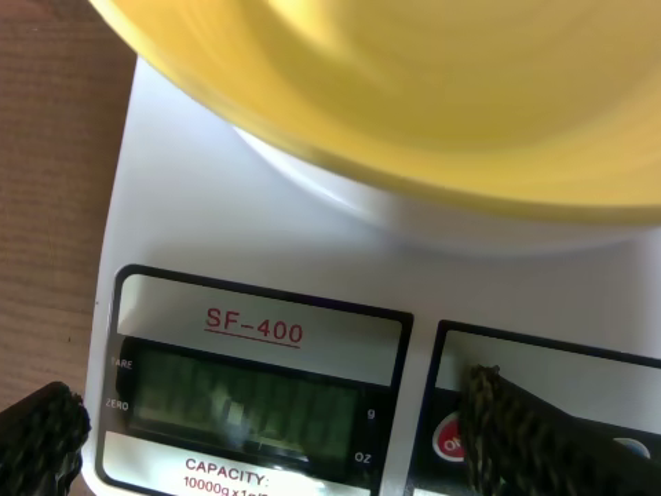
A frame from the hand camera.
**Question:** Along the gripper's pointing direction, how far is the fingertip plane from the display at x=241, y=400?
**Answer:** approx. 0.7 centimetres

